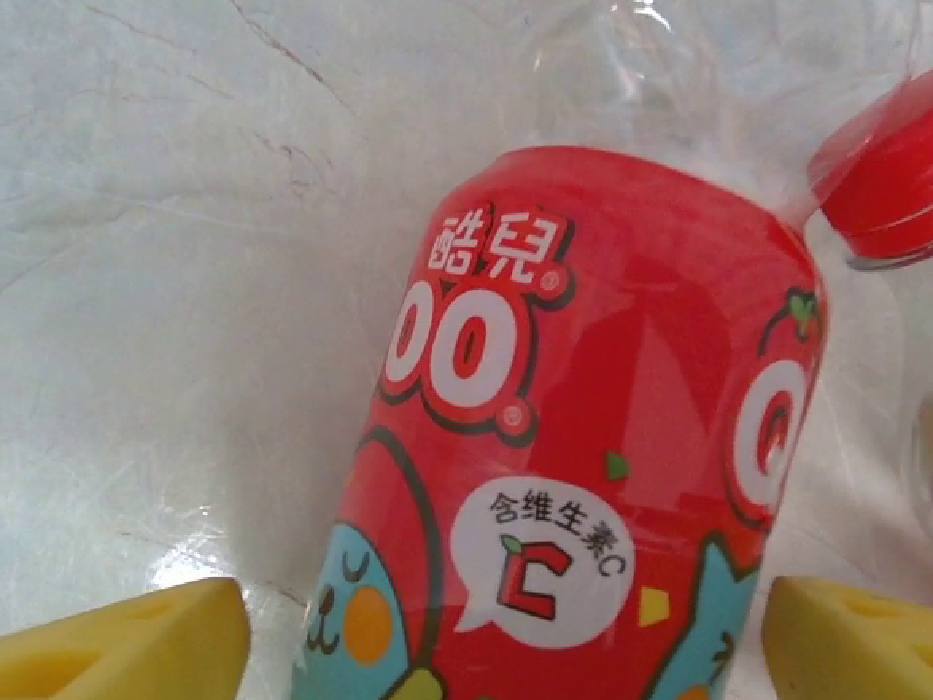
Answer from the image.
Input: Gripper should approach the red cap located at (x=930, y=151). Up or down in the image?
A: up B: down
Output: A
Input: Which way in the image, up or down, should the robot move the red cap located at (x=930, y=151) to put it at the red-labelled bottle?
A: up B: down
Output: B
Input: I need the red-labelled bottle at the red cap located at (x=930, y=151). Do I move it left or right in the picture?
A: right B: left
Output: A
